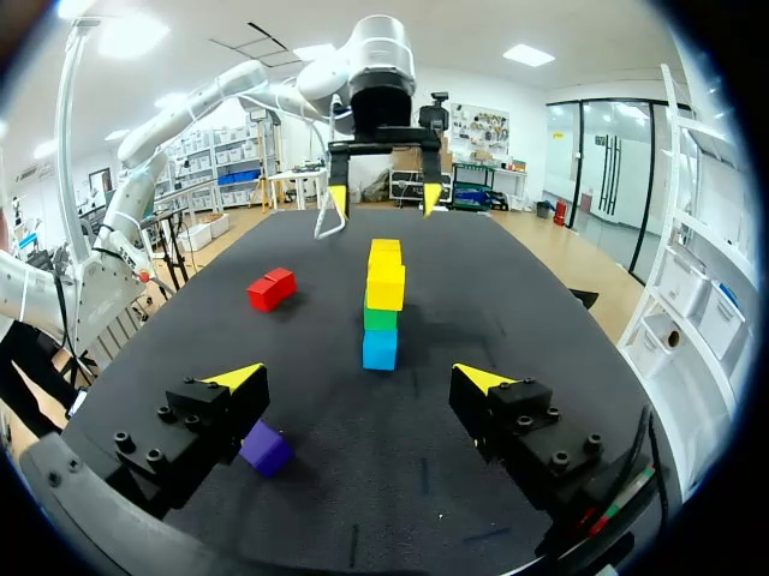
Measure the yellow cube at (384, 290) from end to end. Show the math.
Real size ≈ 3.8 cm
Opposite edges: (384, 308), (386, 264)
Size in the image = sqrt((386 - 384)^2 + (308 - 264)^2) = 44 px
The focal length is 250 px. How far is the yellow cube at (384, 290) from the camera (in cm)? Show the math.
Distance from the camera = focal length * real size / size in the image = 250 * 3.8 / 44 = 21.6 cm
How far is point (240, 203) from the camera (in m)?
4.235
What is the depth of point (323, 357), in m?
0.247
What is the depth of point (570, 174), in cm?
315.5
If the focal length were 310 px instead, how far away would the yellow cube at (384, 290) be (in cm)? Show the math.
Distance from the camera = focal length * real size / size in the image = 310 * 3.8 / 44 = 26.8 cm
